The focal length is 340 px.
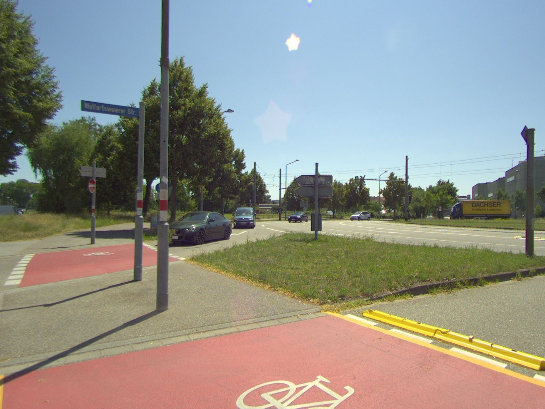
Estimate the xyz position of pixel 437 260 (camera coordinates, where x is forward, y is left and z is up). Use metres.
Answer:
(7.66, -3.77, -1.24)

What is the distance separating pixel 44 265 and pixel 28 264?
1.84ft

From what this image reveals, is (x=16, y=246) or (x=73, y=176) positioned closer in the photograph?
(x=16, y=246)

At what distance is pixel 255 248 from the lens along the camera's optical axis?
34.7 ft

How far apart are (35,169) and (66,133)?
534cm

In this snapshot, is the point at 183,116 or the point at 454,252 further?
the point at 454,252

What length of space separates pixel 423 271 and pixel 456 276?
2.04 ft

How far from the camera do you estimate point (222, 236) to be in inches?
680

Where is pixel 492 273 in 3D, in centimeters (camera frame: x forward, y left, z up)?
(718, -470, -143)

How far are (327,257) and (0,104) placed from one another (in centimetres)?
1638

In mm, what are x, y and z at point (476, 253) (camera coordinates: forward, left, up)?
(9321, -5671, -1315)

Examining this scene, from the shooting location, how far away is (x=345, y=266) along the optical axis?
23.5 feet

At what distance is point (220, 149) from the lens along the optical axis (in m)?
24.7

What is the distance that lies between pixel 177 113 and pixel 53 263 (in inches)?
241

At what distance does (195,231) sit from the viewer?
15.3 meters

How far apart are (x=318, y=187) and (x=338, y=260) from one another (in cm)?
761

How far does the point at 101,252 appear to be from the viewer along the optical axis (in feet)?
35.6

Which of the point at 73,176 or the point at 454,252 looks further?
the point at 73,176

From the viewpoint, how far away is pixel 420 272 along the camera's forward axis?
262 inches

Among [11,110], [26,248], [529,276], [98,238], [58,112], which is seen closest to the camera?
[529,276]

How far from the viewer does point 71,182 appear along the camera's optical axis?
35.7 metres

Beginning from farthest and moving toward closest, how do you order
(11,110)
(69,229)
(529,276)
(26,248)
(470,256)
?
(69,229) → (11,110) → (26,248) → (470,256) → (529,276)

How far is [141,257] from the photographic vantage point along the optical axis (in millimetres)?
9770
